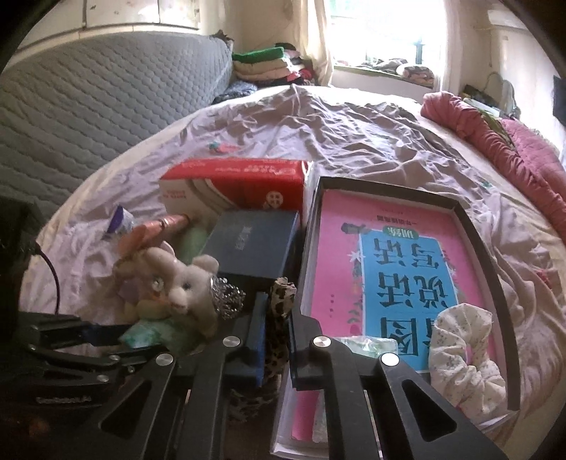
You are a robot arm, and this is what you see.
Seen from the camera, the surface at column 344, row 243 lies at a depth of 23 centimeters.
The z-distance from the camera to the surface at column 237, row 89 is 122 centimeters.
The camera is separated from the surface at column 345, row 326 by 17 centimeters.
Between the surface at column 441, row 243 and the surface at column 107, row 347, the lens is nearest to the surface at column 107, row 347.
The 3D distance between the surface at column 154, row 81 and the surface at column 107, row 347 comes to 103 centimeters.
